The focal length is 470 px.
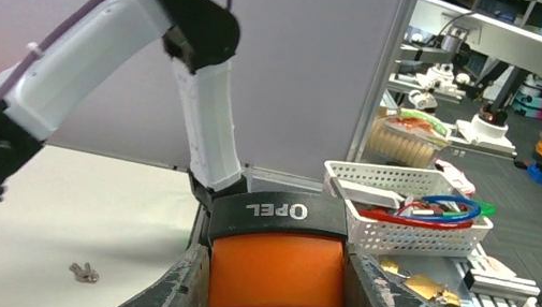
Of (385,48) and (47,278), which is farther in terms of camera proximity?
(385,48)

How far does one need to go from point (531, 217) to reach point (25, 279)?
3251 mm

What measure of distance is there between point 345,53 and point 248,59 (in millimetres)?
193

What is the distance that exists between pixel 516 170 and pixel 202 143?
12.761 feet

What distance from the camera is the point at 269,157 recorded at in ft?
3.438

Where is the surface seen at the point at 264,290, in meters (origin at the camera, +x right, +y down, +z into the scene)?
(-0.002, 0.040, 0.131)

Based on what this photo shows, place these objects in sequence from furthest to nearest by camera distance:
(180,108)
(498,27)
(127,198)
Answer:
(498,27)
(180,108)
(127,198)

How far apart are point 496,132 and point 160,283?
1.544 metres

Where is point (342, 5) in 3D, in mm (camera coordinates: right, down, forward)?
(137, -278, 901)

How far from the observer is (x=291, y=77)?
96.6 centimetres

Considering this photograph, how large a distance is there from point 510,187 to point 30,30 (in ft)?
11.299

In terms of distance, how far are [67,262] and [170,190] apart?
0.858 ft

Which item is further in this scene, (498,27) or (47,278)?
(498,27)

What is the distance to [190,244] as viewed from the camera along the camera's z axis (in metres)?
0.761

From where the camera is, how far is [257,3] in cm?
90.2

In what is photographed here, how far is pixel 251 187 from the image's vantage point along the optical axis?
3.180 feet

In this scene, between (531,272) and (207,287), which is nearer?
(207,287)

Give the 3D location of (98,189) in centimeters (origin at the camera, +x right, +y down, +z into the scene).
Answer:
(-31.2, 6.6, 84.1)

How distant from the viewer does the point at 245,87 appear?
3.202ft

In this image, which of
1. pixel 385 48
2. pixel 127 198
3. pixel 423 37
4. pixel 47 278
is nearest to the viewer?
pixel 47 278

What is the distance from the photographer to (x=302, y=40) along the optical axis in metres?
0.931

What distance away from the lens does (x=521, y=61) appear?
110.5cm

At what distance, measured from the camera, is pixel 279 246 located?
0.140 m
